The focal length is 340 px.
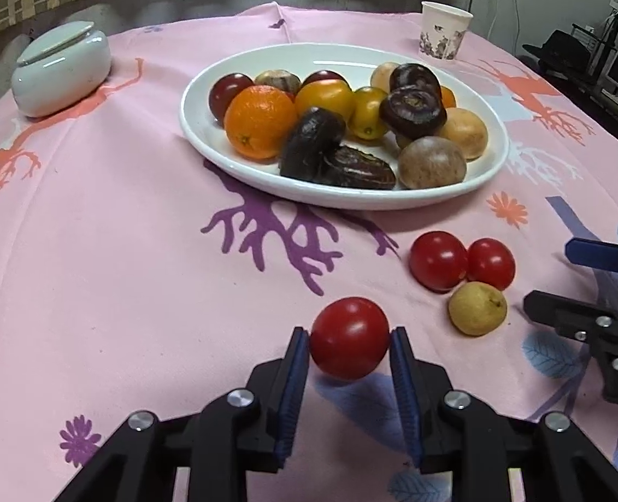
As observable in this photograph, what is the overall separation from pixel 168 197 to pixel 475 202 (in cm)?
20.1

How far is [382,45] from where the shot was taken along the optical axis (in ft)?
1.294

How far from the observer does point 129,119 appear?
244 millimetres

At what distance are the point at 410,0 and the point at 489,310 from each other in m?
1.131

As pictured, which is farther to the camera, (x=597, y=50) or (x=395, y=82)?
(x=597, y=50)

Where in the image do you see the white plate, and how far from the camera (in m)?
[492, 166], 0.182 m

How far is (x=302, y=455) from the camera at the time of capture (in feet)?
0.372

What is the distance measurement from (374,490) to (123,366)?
0.391 ft

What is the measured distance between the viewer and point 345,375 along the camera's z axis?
0.116 metres

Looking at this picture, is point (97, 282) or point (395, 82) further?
point (395, 82)

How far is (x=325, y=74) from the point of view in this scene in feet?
0.742

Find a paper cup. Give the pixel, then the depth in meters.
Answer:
(445, 29), 0.336 meters

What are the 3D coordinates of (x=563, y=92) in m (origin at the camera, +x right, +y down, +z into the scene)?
(0.890, -0.578, 0.844)

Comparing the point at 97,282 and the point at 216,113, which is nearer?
the point at 97,282

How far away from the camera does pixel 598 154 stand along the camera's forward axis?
26.3 cm

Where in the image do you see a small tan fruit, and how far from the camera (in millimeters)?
(478, 309), 132 millimeters

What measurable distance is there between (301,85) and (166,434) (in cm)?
23.4

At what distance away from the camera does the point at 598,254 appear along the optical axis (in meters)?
0.150

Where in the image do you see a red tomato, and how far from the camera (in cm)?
(349, 344), 10.9 cm

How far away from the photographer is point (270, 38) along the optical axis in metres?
0.374

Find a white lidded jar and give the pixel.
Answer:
(63,68)

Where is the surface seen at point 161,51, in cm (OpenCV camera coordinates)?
(-19.7, -25.2, 34.6)
